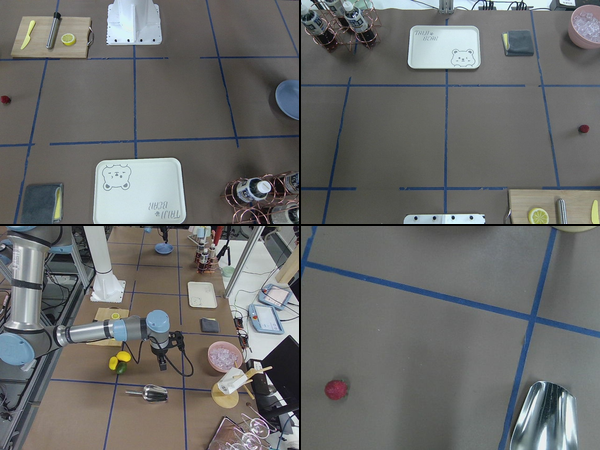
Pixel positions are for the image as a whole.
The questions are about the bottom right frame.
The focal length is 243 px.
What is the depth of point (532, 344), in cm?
39.8
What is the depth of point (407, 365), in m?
0.399
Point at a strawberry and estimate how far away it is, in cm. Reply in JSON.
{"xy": [336, 389], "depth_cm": 37.2}
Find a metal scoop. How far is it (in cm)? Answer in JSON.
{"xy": [545, 425], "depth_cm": 36.9}
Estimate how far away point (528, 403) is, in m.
0.377
